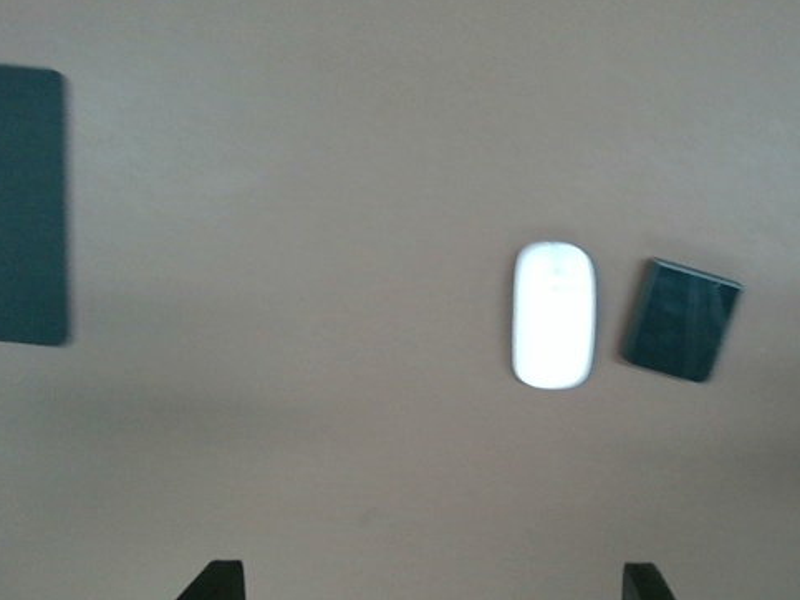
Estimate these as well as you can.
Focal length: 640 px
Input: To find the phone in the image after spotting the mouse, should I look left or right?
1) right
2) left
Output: 1)
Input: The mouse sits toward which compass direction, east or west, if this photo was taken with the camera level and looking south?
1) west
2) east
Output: 1)
